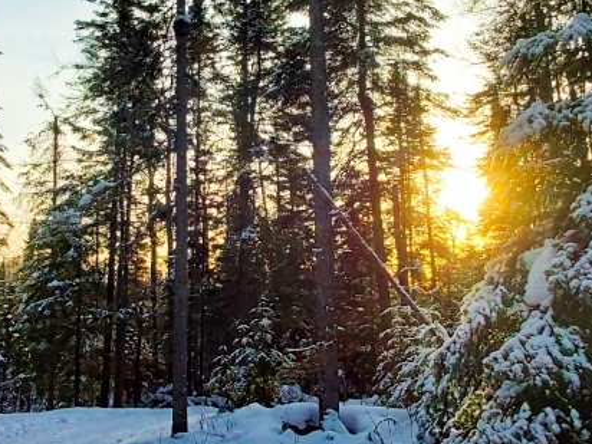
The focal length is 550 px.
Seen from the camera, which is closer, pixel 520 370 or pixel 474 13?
pixel 520 370

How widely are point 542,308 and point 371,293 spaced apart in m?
16.0

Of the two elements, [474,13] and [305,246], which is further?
[305,246]

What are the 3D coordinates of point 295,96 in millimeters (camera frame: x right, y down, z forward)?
(-129, -4129, 18010)

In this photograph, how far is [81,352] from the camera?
78.0ft

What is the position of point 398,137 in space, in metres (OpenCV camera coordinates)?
(4.07, -3.89, 25.27)

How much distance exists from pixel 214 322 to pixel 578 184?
20786mm

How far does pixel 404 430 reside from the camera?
10.3 meters

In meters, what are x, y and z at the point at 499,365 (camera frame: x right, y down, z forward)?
(1.55, 1.08, 5.51)

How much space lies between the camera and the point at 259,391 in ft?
58.4

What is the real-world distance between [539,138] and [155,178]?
21.2 m

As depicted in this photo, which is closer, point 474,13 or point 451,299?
point 451,299

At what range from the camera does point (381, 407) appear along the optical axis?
45.5 ft

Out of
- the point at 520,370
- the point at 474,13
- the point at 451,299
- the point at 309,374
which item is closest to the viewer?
the point at 520,370

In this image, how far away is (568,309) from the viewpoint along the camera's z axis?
18.8 feet

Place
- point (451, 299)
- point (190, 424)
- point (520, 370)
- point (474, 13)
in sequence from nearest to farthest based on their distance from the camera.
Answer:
point (520, 370), point (451, 299), point (190, 424), point (474, 13)

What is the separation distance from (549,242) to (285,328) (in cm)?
1727

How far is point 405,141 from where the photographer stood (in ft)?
88.2

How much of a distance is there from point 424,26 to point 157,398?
17920mm

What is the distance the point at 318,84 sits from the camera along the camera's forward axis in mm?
10934

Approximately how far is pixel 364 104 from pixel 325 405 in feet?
33.1

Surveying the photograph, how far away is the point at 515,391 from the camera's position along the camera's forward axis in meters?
5.47

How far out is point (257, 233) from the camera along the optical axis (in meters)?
22.5
